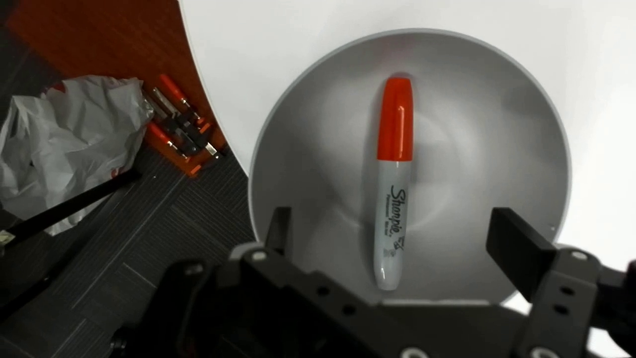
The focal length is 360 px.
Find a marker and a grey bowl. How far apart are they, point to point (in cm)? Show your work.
Marker: pixel (395, 186), depth ~ 23.0 cm
Grey bowl: pixel (479, 126), depth ~ 23.1 cm
Offset across the image ~ 6.6 cm
Depth offset = 23.1 - 23.0 = 0.1 cm
Total distance = sqrt(offset across the image**2 + depth offset**2) = sqrt(6.6**2 + 0.1**2) = 6.6 cm
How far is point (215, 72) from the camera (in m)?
0.240
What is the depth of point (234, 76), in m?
0.240
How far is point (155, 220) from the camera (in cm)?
108.8
